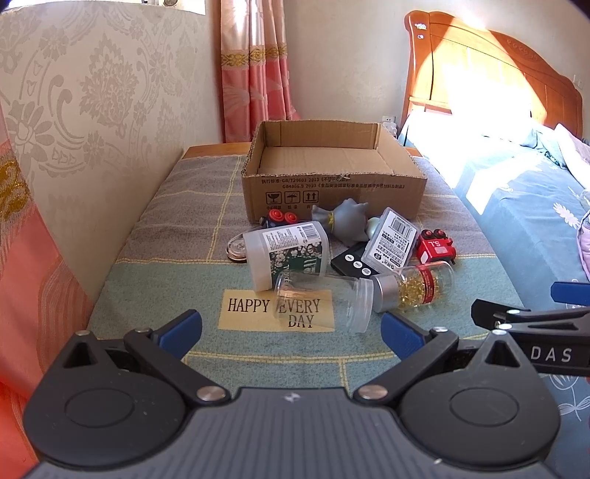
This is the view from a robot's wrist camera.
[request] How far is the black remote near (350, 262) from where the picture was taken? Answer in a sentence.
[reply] As far as I can tell, the black remote near (350, 262) is 31.8 centimeters from the camera.
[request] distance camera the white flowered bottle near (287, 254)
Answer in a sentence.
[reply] The depth of the white flowered bottle near (287, 254) is 26.7 centimeters.
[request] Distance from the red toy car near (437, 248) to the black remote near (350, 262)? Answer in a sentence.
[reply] Measured in 3D, the distance from the black remote near (350, 262) to the red toy car near (437, 248) is 11.4 centimeters.
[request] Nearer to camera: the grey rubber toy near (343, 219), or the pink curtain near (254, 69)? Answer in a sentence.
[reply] Of the grey rubber toy near (343, 219) and the pink curtain near (254, 69), the camera is closer to the grey rubber toy.
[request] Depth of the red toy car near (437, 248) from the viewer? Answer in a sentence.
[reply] From the viewpoint of this photo, the red toy car near (437, 248) is 30.9 centimeters away.
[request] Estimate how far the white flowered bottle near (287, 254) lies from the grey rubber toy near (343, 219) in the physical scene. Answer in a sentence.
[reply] The 3D distance between the grey rubber toy near (343, 219) and the white flowered bottle near (287, 254) comes to 10.1 centimeters.
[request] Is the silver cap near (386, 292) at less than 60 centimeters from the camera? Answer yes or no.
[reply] Yes
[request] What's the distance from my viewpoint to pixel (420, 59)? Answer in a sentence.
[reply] The camera depth at pixel (420, 59) is 105.9 centimeters.
